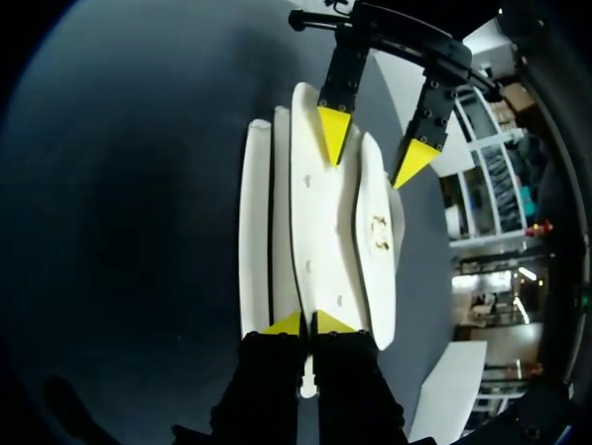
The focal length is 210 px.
**Question:** Where along the depth axis is the surface at (373, 142), counting from the camera, in m? Round it.
**Answer:** 0.18 m

**Question:** Estimate, in the real 3D scene, the distance from the surface at (373, 142) to the bag at (317, 214). Measure in m. Round it.
**Answer:** 0.11 m

**Question:** Between the bag at (317, 214) and the surface at (355, 143), which is at greater depth?
**Answer:** The surface at (355, 143)

**Question:** how far between the surface at (355, 143) and the surface at (141, 196)
Measure in m. Round it.
**Answer:** 0.17 m

**Question:** how far is it the surface at (147, 204) to the surface at (356, 248)
Measure in m. Round it.
**Answer:** 0.14 m

**Question:** the surface at (141, 196) vs the surface at (243, 77), which is further away
**Answer:** The surface at (243, 77)

